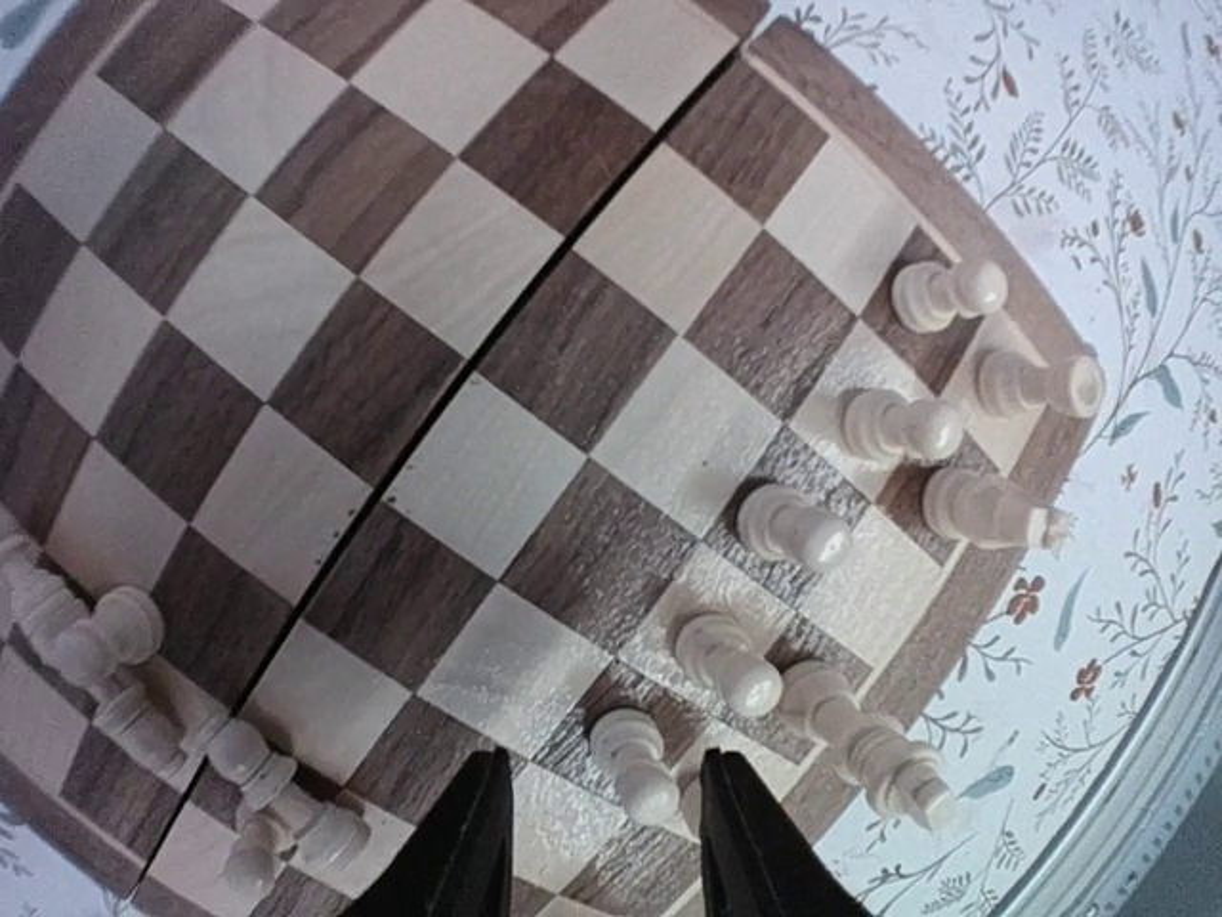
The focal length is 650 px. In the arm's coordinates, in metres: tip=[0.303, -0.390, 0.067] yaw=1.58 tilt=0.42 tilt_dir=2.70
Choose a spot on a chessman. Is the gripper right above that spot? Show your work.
Chessman: at (986, 511)
Spot straight below the gripper: (574, 683)
Offset right in the image ≈ 0.085 m
Offset up in the image ≈ 0.036 m
Image right, in the arm's axes = (cos(yaw), sin(yaw)) = (cos(1.58), sin(1.58)) = (-0.009, 1.000)
Image up, in the arm's axes = (-sin(yaw), cos(yaw)) = (-1.000, -0.009)
Move = offset right · image right + offset up · image up = 0.085 · (-0.009, 1.000) + 0.036 · (-1.000, -0.009) = (-0.037, 0.085) m
New position = tip + move = (0.303, -0.390) + (-0.037, 0.085) = (0.266, -0.305) m
Length of the move = √((-0.037)² + 0.085²) = 0.093 m
Lined up (within 0.02 m)? 0.093 ≥ 0.02, so no
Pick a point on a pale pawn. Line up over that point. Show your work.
Pale pawn: at (783, 526)
Spot straight below the gripper: (574, 683)
Offset right in the image ≈ 0.038 m
Offset up in the image ≈ 0.036 m
Image right, in the arm's axes = (cos(yaw), sin(yaw)) = (cos(1.58), sin(1.58)) = (-0.009, 1.000)
Image up, in the arm's axes = (-sin(yaw), cos(yaw)) = (-1.000, -0.009)
Move = offset right · image right + offset up · image up = 0.038 · (-0.009, 1.000) + 0.036 · (-1.000, -0.009) = (-0.036, 0.038) m
New position = tip + move = (0.303, -0.390) + (-0.036, 0.038) = (0.267, -0.352) m
Length of the move = √((-0.036)² + 0.038²) = 0.052 m
Lined up before the move (within 0.02 m)? 0.052 ≥ 0.02, so no
